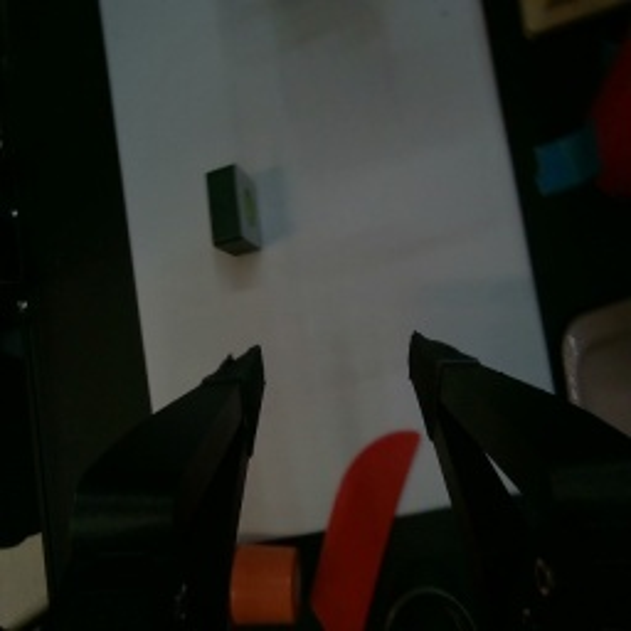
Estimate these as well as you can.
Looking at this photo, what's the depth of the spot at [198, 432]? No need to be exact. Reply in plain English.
Estimated at 9 centimeters.
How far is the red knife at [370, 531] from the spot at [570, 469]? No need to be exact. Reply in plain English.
Roughly 21 centimeters in a straight line.
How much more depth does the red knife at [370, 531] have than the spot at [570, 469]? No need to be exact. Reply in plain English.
19 centimeters, approximately.
